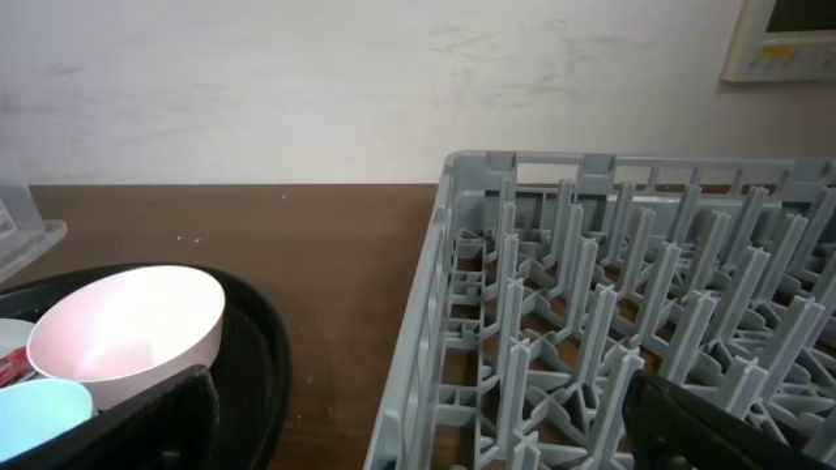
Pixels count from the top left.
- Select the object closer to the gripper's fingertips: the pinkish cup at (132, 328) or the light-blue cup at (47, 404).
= light-blue cup
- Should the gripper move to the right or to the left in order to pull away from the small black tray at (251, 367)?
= right
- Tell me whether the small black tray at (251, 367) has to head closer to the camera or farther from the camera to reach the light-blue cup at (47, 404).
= closer
